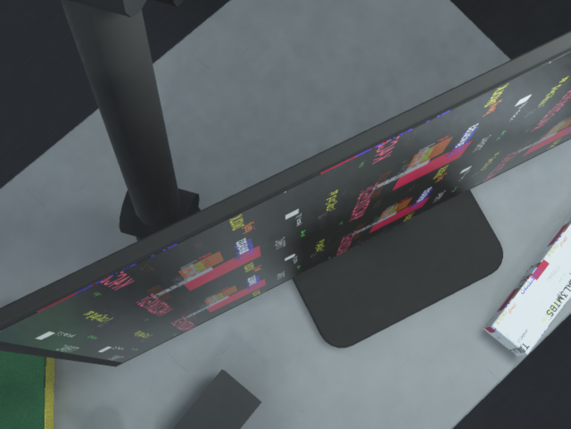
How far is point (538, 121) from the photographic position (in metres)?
0.599

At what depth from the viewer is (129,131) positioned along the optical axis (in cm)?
57.5

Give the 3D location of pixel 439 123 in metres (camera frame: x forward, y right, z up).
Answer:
(0.441, 0.084, 0.050)

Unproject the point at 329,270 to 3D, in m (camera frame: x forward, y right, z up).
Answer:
(0.868, 0.048, -0.060)

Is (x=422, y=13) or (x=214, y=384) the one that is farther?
(x=422, y=13)

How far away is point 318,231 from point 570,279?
14.95 inches

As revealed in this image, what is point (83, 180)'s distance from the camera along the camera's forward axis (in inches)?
35.39

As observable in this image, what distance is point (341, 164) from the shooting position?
0.418 metres

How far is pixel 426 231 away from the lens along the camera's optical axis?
877 mm

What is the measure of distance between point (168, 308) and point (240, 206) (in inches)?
7.97

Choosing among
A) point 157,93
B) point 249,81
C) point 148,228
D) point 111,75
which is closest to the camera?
point 111,75

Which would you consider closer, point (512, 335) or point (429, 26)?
point (512, 335)

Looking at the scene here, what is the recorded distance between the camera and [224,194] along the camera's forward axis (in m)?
0.896

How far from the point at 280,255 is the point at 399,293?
0.971ft

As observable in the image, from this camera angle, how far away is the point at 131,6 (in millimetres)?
424

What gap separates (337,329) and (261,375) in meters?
0.094

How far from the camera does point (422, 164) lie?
0.530m
